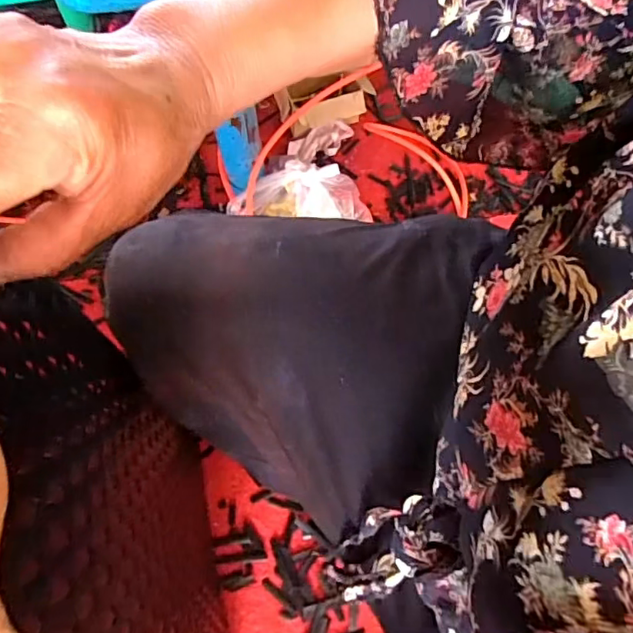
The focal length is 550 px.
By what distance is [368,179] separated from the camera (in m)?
0.929

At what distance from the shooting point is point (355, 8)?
21.5cm

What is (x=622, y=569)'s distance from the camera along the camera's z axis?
17.7 centimetres

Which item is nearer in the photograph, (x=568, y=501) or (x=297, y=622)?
(x=568, y=501)

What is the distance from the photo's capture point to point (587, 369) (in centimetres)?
20.6

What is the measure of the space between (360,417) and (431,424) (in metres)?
0.042

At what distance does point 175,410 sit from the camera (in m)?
0.408

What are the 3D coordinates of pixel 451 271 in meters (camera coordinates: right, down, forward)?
(0.089, -0.033, 0.354)

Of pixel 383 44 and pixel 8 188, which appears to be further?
pixel 383 44

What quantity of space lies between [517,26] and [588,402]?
0.183 metres

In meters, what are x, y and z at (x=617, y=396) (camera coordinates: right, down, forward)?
(0.106, 0.025, 0.199)

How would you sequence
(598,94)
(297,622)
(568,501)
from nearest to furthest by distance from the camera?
(568,501), (598,94), (297,622)

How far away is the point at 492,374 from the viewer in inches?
10.50

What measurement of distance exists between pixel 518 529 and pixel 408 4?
22.1 centimetres

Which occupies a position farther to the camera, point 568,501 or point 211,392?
point 211,392

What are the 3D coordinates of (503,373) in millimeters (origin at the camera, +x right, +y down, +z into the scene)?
(87, 23, 260)

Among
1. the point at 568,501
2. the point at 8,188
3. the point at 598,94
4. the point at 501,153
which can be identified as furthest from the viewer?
the point at 501,153

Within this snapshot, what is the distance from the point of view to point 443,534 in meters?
0.306

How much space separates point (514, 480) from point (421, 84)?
19.0 centimetres

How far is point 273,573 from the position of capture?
73.3 cm

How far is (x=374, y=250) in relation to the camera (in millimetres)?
353

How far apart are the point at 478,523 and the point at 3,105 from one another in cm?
24.1

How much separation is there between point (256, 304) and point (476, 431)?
14.6 centimetres
